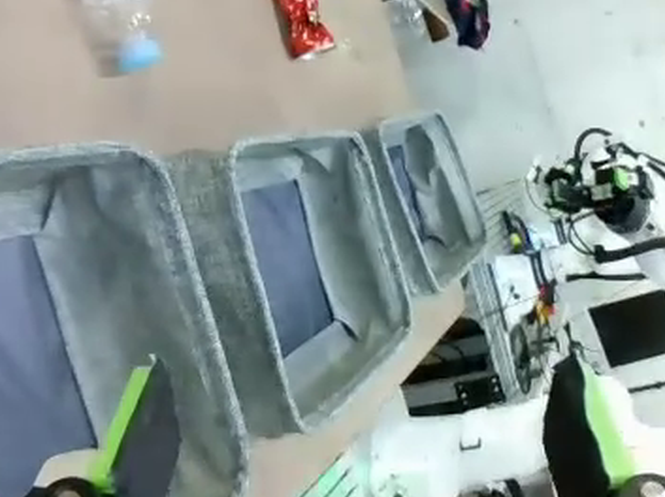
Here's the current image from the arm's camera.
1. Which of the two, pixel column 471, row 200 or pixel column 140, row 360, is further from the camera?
Pixel column 471, row 200.
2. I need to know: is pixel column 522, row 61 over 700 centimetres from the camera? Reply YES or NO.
NO.
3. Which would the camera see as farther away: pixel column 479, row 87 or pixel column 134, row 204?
Pixel column 479, row 87.
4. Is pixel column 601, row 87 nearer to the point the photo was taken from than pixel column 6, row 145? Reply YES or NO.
NO.
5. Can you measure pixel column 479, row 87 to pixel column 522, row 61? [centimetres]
28.0 centimetres.
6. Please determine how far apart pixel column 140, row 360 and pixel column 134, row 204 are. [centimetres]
10.2 centimetres.
